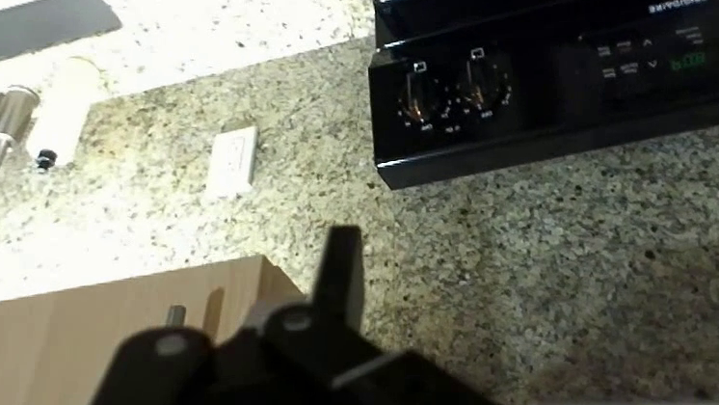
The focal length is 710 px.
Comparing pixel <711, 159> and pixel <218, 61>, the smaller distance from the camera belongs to pixel <711, 159>.
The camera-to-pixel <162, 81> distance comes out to forty-seven inches.
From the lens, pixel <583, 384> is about twenty-seven inches away.
